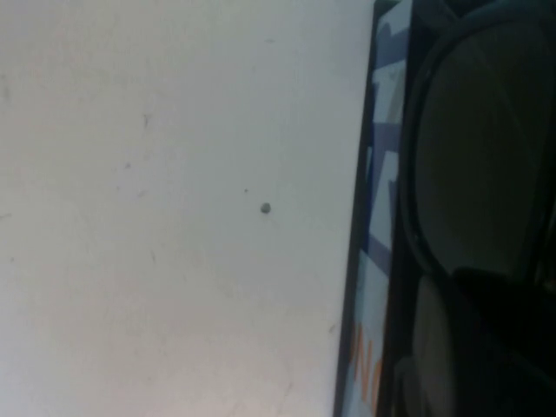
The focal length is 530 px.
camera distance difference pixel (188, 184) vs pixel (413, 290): 0.035 metres
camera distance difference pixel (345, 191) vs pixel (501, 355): 0.106 metres
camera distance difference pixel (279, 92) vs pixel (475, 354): 0.100 metres
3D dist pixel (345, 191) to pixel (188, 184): 0.054 metres
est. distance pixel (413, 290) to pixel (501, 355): 0.068 metres
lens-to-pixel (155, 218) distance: 0.181 metres
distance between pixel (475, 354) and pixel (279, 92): 0.121 metres
